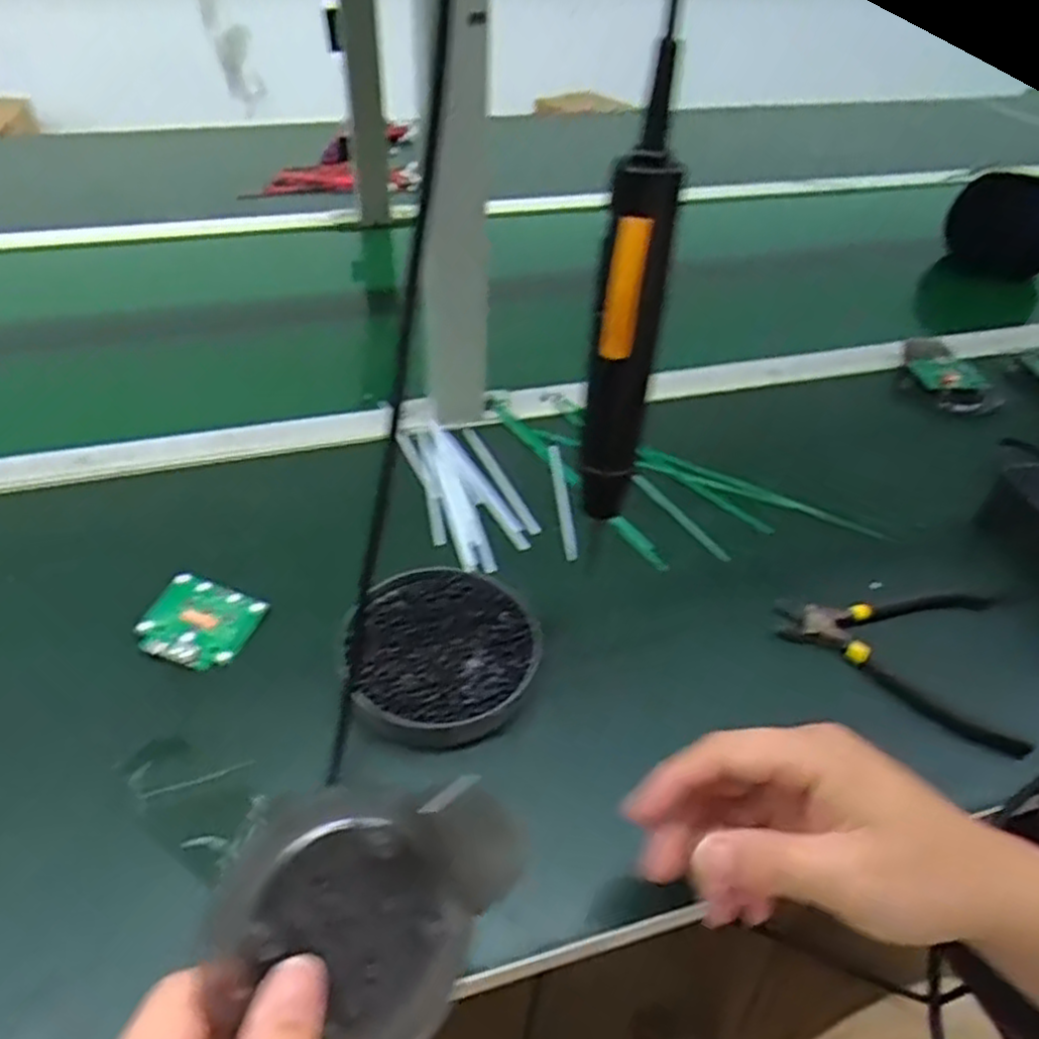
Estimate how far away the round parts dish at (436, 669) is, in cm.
44.8
